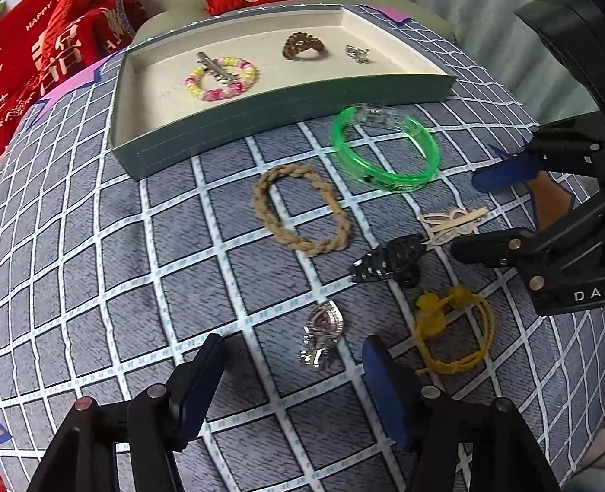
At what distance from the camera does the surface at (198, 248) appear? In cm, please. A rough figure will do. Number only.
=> 14
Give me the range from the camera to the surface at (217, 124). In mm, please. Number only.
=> 150
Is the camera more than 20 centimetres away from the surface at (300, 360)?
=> no
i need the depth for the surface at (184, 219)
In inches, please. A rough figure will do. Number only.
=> 6
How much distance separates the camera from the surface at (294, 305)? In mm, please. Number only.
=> 127
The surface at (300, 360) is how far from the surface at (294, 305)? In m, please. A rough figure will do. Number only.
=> 0.03
